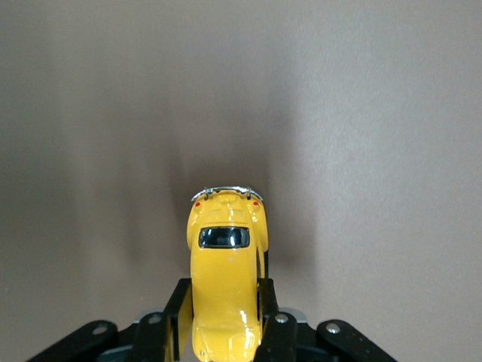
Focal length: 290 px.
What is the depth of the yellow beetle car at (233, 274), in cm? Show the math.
Physical size ≈ 4.1 cm
Edge pixels: (191, 274), (266, 274)
Apparent size = 266 - 191 = 75 px
Depth = focal length · physical size / apparent size = 290 · 4.1 / 75 = 15.9 cm
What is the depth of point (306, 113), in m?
0.16
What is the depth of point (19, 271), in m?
0.19
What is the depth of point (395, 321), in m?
0.18
